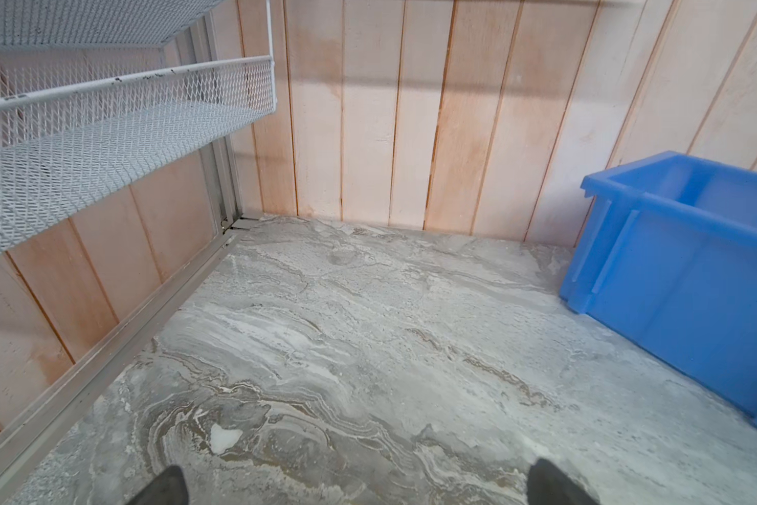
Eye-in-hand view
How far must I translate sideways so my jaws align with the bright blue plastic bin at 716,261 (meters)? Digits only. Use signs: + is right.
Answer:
+0.241
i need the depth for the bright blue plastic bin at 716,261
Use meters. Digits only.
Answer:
0.228
